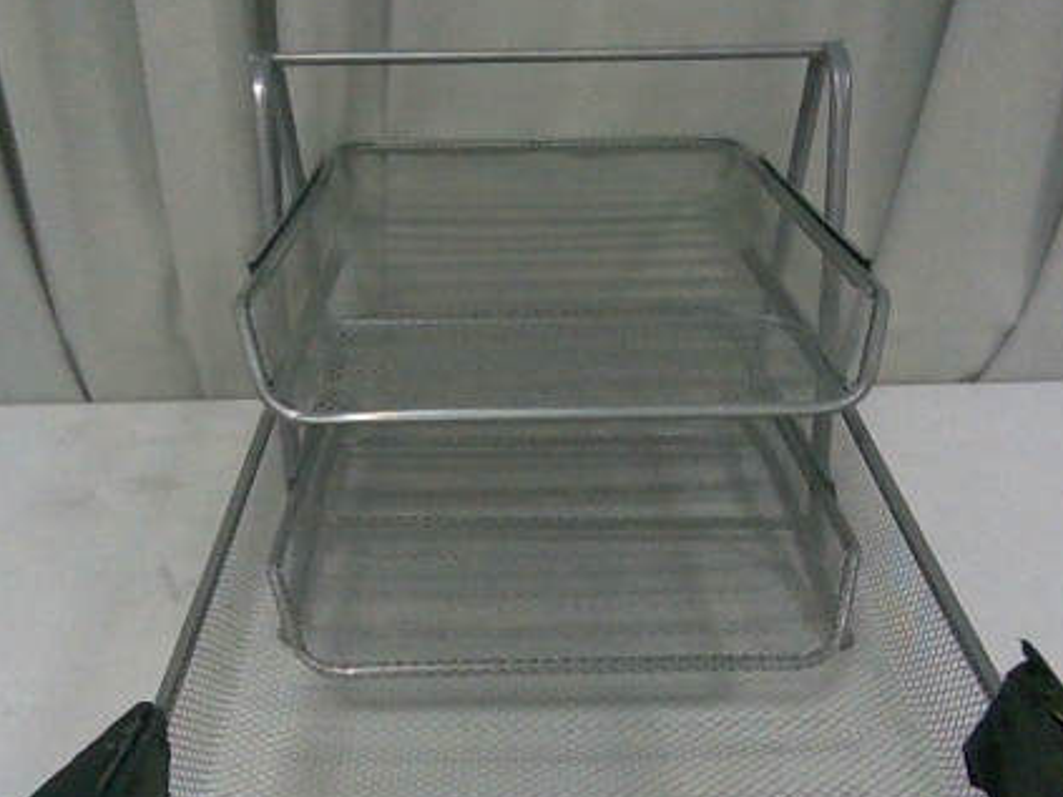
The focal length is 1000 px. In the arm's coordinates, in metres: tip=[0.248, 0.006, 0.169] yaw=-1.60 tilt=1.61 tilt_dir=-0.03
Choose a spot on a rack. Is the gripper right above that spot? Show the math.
Rack: at (546, 406)
Going straight down, the gripper lands: below the picture
Error right in the picture ≈ 0.022 m
Error up in the picture ≈ 0.279 m
Picture right, in the arm's axes = (cos(yaw), sin(yaw)) = (cos(-1.60), sin(-1.60)) = (-0.029, -1.000)
Picture up, in the arm's axes = (-sin(yaw), cos(yaw)) = (1.000, -0.029)
Move = error right · picture right + error up · picture up = 0.022 · (-0.029, -1.000) + 0.279 · (1.000, -0.029) = (0.278, -0.030) m
Goal = tip + move = (0.248, 0.006) + (0.278, -0.030) = (0.526, -0.024) m
Distance to move = √(0.278² + (-0.030)²) = 0.280 m
Lined up (within 0.02 m)? 0.280 ≥ 0.02, so no
